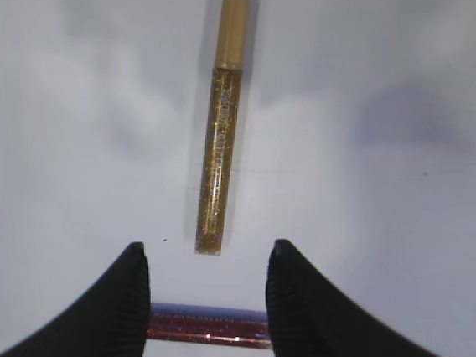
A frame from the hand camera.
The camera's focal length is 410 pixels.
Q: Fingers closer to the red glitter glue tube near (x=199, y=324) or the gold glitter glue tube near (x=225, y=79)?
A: the gold glitter glue tube
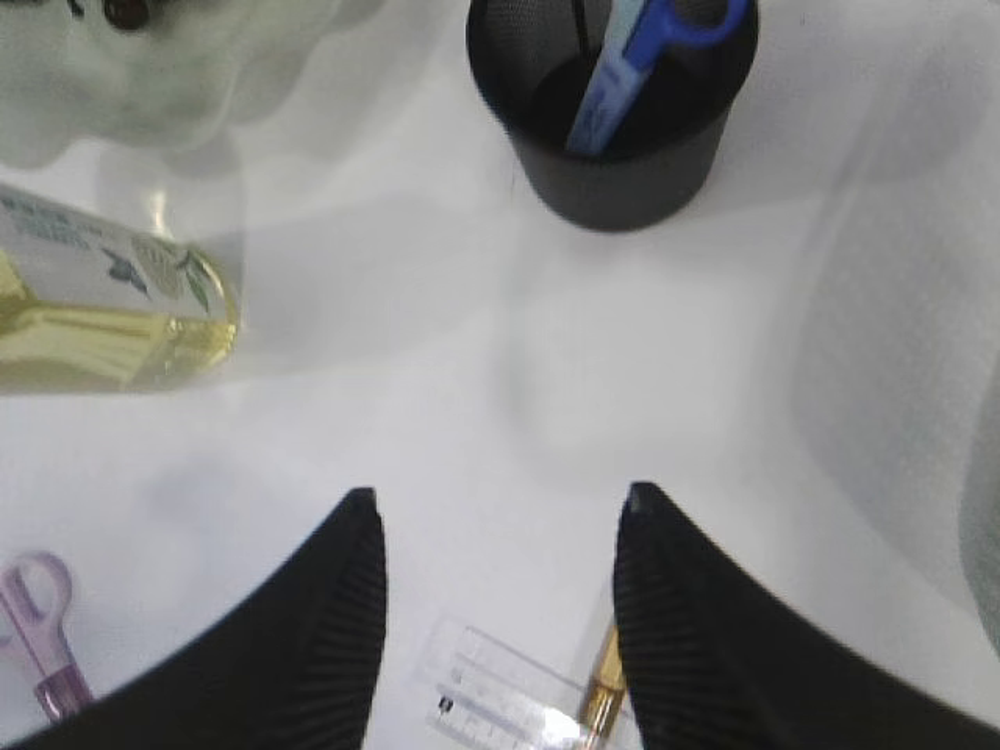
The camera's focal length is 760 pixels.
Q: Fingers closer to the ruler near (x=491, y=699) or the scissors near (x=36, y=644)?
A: the ruler
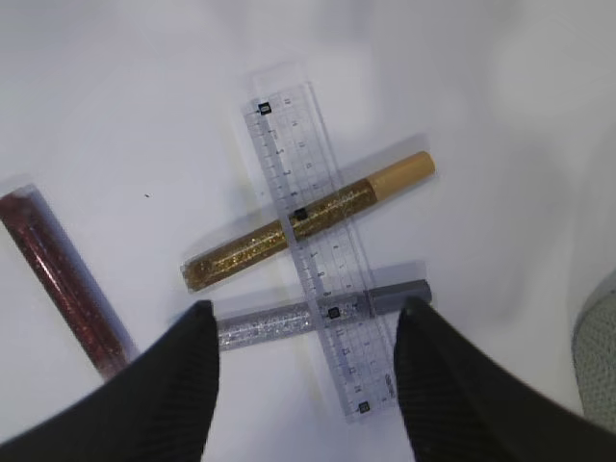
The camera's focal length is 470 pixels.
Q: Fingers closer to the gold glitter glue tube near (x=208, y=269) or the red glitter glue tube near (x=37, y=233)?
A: the gold glitter glue tube
